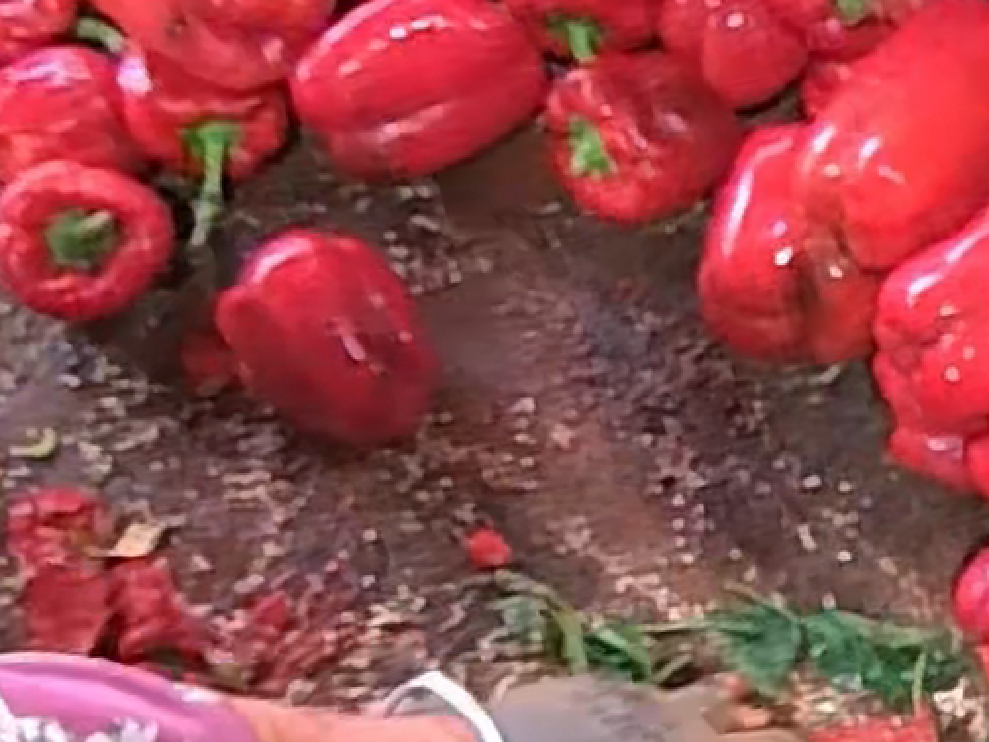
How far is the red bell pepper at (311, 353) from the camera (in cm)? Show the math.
Opposite edges: (217, 338), (428, 338)
Physical span ≈ 9.3 cm
Apparent span = 428 - 217 = 211 px
Focal length ≈ 1580 px
Distance = focal length · physical span / apparent span = 1580 · 9.3 / 211 = 69.6 cm
